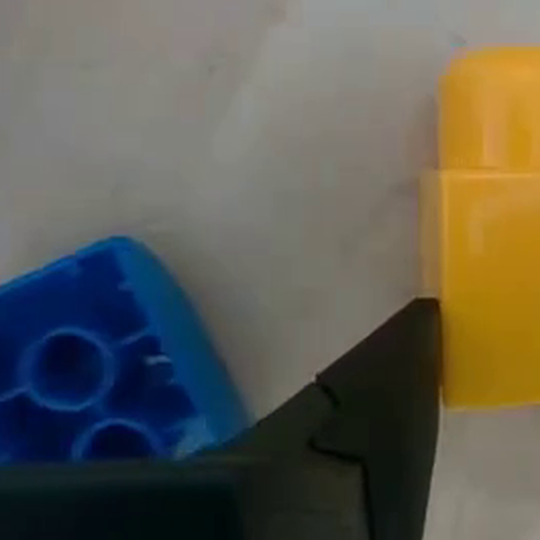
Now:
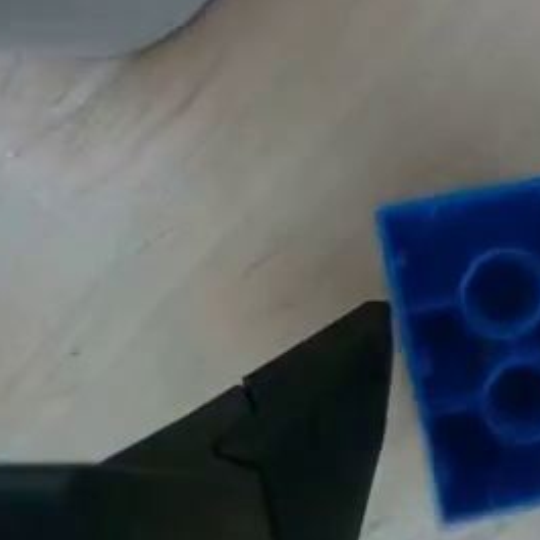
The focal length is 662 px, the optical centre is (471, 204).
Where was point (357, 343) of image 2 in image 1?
on the gripper
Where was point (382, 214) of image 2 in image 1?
moved
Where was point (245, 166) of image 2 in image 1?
out of view
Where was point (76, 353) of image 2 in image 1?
out of view
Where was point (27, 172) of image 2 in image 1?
out of view
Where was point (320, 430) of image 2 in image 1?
on the gripper
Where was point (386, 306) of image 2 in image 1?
on the gripper
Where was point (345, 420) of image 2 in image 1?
on the gripper
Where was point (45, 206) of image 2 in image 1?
out of view
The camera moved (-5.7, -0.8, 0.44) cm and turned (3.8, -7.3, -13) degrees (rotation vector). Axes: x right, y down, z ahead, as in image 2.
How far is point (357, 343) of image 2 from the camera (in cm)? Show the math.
In image 1: it moves with the camera, so can't triangulate
Depth by eye ≈ 8.7 cm
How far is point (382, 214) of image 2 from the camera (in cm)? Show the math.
In image 1: it moved, so can't triangulate
Depth by eye ≈ 9.3 cm
